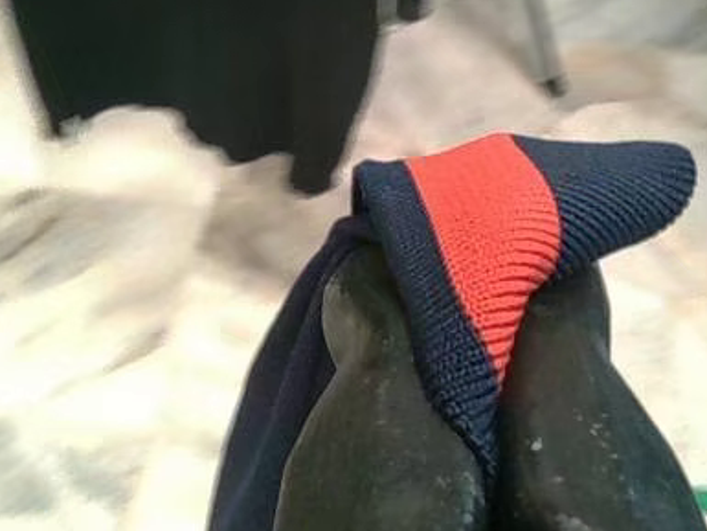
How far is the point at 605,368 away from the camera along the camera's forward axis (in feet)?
0.21

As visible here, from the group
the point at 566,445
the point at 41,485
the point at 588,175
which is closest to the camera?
the point at 566,445

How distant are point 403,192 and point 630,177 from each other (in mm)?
25

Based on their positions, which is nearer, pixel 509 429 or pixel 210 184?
pixel 509 429

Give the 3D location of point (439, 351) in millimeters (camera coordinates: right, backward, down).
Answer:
(7, -63, 7)

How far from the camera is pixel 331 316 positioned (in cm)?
7.8

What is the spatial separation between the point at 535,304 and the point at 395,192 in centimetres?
2.0

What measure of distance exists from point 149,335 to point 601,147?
0.84 m

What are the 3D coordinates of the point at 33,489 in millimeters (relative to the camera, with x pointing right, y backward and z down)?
(-329, -779, 231)

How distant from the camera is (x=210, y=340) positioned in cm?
87.5

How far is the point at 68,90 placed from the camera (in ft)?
2.64

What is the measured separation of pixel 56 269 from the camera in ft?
3.02

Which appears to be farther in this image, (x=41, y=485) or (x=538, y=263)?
(x=41, y=485)

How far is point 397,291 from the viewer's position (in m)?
0.07

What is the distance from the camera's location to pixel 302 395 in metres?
0.11

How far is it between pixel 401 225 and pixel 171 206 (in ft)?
3.06

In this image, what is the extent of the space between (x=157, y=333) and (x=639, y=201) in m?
0.85

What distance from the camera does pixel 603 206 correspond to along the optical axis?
75 mm

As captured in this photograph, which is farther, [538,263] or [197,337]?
[197,337]

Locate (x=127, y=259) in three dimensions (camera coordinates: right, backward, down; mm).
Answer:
(-280, -928, -7)

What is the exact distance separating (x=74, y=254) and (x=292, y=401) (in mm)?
886

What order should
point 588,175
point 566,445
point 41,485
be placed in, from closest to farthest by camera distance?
1. point 566,445
2. point 588,175
3. point 41,485

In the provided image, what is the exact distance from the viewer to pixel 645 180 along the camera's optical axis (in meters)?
0.08
